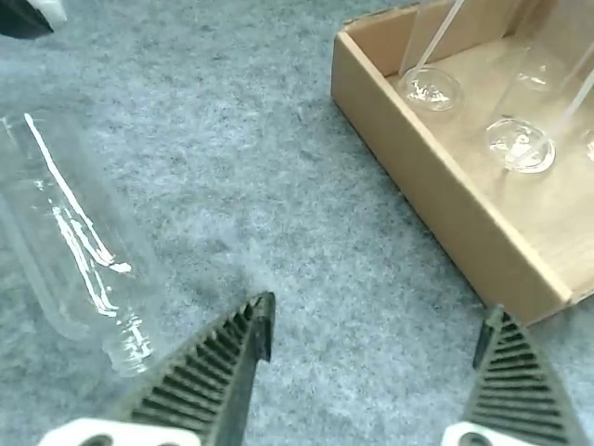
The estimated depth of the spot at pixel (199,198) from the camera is 198 mm.
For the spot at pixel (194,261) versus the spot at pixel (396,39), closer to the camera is the spot at pixel (194,261).
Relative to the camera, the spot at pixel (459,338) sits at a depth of 174 mm.
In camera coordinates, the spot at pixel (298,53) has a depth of 251 mm.
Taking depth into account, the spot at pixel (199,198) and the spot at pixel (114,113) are 70 mm apart.
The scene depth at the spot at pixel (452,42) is 245 mm.
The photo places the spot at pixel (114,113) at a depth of 219 mm.
